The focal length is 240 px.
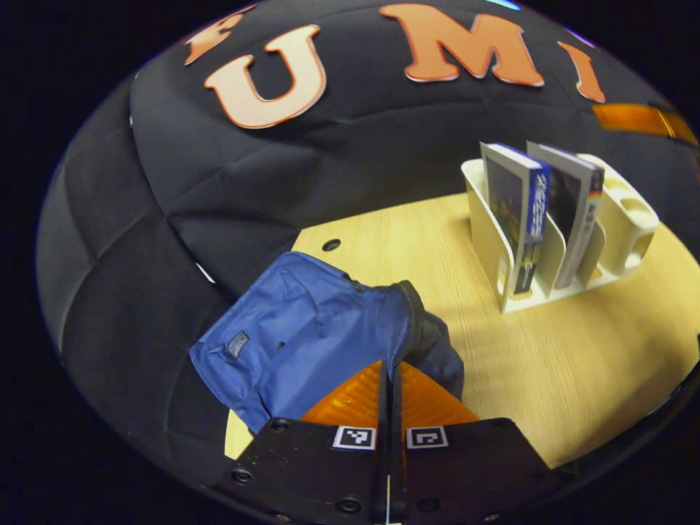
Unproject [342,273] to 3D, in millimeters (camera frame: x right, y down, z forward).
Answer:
(-14, 21, 402)

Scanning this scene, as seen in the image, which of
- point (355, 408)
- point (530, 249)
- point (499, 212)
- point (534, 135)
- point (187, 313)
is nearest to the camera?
point (355, 408)

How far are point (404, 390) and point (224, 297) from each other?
0.855 meters

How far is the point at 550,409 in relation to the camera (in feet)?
0.517

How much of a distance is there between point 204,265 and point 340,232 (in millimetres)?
515

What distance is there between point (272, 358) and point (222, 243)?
0.566 meters

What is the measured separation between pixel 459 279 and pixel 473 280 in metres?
0.027

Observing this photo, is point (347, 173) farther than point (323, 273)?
Yes

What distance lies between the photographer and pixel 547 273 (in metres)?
0.278

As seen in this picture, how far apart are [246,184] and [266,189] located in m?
0.066

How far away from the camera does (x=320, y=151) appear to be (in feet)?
1.797

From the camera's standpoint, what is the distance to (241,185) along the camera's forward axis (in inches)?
23.92

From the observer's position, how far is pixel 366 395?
96mm

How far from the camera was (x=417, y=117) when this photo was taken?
44.5cm

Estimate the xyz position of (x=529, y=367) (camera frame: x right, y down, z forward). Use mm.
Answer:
(247, 171, 226)

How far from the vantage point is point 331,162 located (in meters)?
0.575

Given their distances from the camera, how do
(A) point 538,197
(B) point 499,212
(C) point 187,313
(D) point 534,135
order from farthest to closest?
(C) point 187,313, (D) point 534,135, (B) point 499,212, (A) point 538,197

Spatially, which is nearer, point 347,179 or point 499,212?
point 499,212

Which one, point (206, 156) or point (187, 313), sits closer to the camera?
point (206, 156)

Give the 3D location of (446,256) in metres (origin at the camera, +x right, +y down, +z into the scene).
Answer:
(0.206, -0.016, 0.469)

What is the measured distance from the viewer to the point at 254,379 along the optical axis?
0.291m

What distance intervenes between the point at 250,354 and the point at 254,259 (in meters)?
0.528

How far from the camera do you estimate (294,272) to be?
1.366 ft
